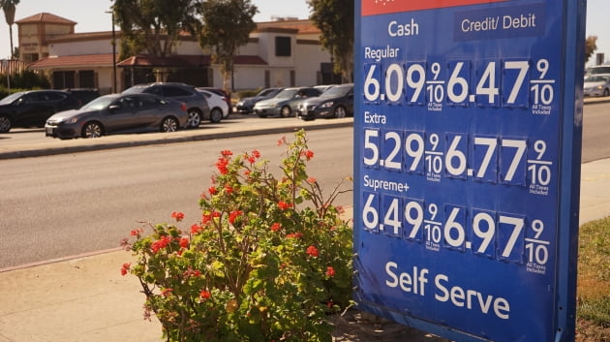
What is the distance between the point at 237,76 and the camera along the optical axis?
6712 cm

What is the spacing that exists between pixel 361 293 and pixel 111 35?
63620 millimetres

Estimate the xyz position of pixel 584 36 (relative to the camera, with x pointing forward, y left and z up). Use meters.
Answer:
(3.88, -1.34, 0.65)

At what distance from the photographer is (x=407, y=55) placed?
4801 mm

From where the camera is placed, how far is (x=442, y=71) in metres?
4.59

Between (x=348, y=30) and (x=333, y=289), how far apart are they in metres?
57.0

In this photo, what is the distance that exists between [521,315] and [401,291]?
89 centimetres

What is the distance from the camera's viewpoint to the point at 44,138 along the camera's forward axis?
26.9 meters

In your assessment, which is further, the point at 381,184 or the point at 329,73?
the point at 329,73

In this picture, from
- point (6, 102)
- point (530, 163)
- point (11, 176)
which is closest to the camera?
point (530, 163)

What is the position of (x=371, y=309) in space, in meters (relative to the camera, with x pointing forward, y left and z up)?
(5.21, -0.43, -0.89)

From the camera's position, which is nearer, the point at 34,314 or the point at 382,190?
the point at 382,190

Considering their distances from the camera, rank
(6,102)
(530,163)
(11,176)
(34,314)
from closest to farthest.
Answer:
(530,163)
(34,314)
(11,176)
(6,102)

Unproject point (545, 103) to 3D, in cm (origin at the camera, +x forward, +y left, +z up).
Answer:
(404, -120, 34)

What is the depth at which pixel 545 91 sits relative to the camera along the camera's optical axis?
4.04 meters

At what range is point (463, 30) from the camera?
4469 millimetres

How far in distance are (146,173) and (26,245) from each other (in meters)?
6.13

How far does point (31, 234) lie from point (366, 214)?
5.94m

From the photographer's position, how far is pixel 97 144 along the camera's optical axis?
813 inches

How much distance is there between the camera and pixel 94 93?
3741 centimetres

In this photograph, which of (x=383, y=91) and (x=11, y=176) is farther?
(x=11, y=176)

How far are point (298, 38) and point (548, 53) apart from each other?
76722 millimetres

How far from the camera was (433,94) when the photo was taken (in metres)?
4.68
